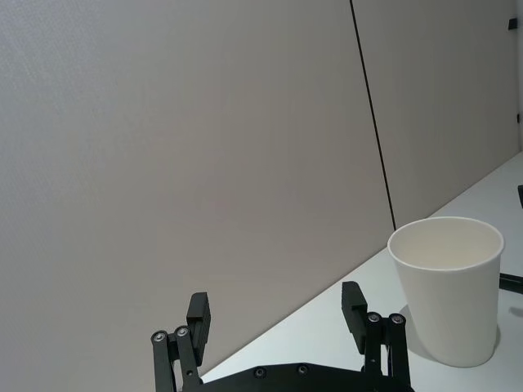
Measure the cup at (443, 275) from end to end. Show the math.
Real size ≈ 13.1 cm
Endpoints: (436, 359), (448, 217)
Size in pixels = √((448 - 436)² + (359 - 217)²) = 143 px
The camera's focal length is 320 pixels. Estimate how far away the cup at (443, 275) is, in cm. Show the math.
Depth = focal length × real size / size in pixels = 320 × 13.1 / 143 = 29.3 cm
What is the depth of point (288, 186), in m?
0.398
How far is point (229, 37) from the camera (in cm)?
33.4
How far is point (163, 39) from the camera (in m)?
0.300
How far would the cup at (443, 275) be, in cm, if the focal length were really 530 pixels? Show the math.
Depth = focal length × real size / size in pixels = 530 × 13.1 / 143 = 48.6 cm
